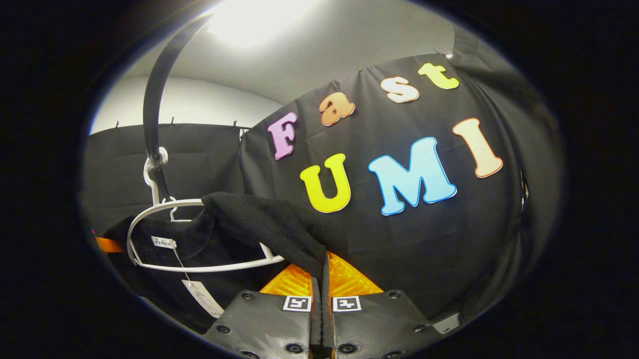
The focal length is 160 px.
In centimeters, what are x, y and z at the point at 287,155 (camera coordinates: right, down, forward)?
(-23.2, -20.0, 113.5)

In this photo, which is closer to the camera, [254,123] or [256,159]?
[256,159]

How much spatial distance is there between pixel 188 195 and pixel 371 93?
1.43 metres

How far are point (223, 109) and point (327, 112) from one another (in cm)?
158.8

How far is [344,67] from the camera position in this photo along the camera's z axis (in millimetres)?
2073

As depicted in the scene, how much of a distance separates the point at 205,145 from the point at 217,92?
4.277 feet

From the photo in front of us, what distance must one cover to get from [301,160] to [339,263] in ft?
3.27

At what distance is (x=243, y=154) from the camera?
4.380 ft

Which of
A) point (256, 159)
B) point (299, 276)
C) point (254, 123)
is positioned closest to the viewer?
point (299, 276)

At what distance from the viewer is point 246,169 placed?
1.29m

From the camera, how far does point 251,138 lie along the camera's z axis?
133.8 cm

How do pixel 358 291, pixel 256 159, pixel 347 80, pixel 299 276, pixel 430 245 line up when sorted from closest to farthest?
pixel 358 291 → pixel 299 276 → pixel 430 245 → pixel 347 80 → pixel 256 159

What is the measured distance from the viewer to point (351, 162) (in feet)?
2.90

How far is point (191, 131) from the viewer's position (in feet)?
3.20

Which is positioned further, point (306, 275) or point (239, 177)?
point (239, 177)

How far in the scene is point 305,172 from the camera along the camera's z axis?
3.423 ft

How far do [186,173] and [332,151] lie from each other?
1065 millimetres

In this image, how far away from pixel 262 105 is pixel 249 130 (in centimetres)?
140.5

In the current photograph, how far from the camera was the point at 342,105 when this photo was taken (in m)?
0.92

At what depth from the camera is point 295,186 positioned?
1087 mm

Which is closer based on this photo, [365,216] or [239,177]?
[365,216]

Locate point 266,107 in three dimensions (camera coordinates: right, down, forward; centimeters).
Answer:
(-93.6, -144.3, 246.6)

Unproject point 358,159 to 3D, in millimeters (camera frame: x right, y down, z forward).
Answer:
(213, -125, 864)
